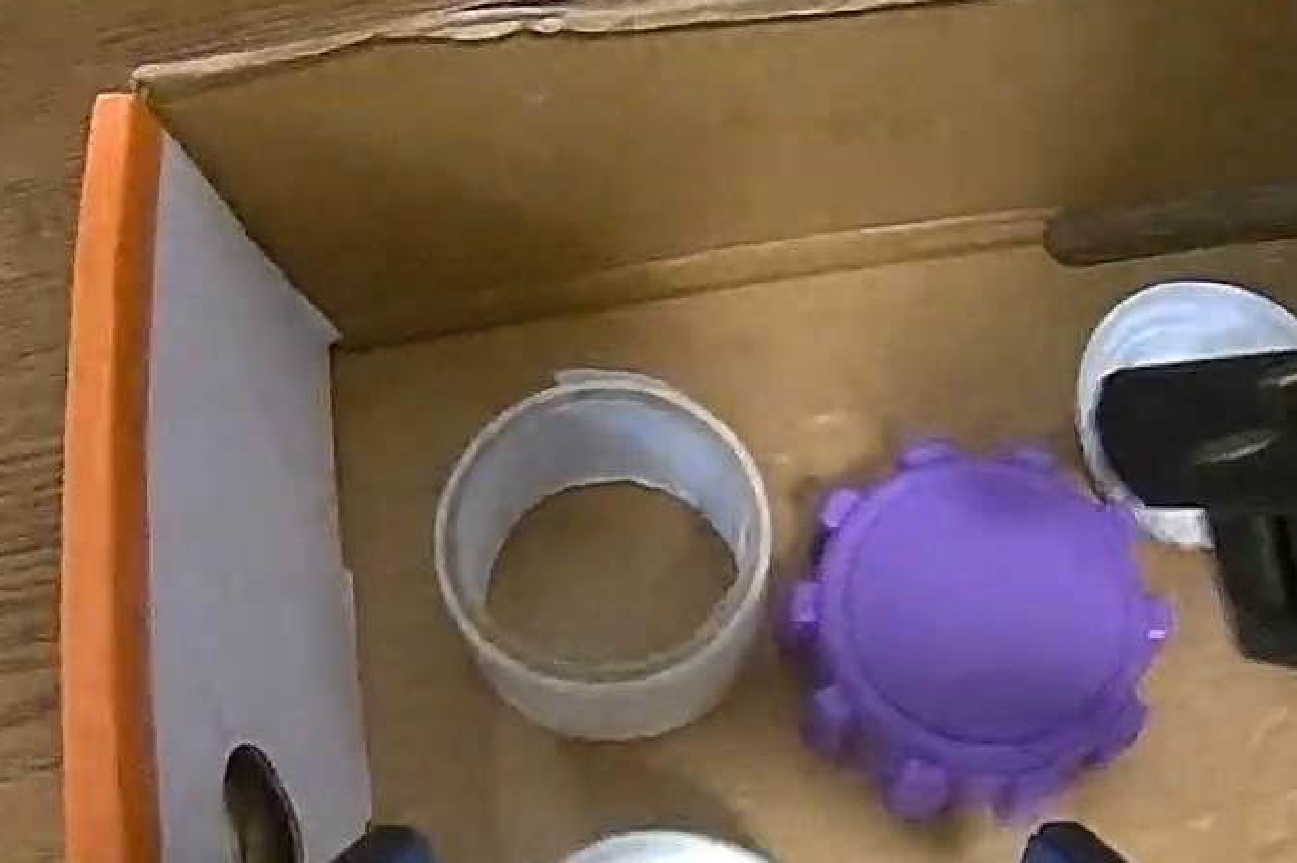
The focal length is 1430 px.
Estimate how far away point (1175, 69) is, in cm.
20.2
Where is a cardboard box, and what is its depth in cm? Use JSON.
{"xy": [774, 189], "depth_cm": 21.4}
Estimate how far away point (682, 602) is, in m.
0.21
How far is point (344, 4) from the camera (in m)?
0.26
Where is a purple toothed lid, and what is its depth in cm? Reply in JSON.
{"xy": [977, 629], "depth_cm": 18.8}
